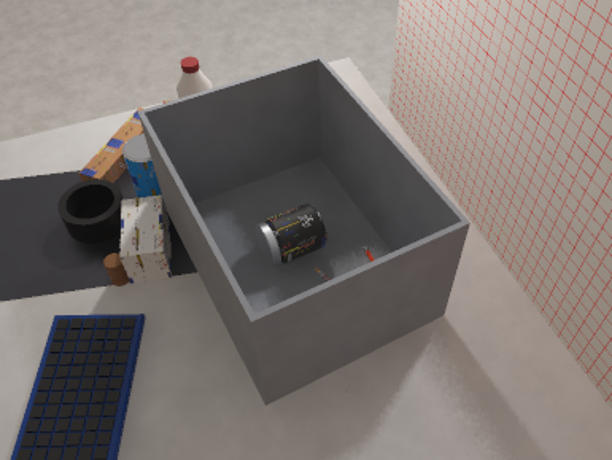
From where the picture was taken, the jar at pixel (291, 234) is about 0.953 m away.
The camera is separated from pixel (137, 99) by 2.564 m.
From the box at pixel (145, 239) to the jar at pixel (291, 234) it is 0.220 m.
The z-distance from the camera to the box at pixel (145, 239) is 0.955 m.
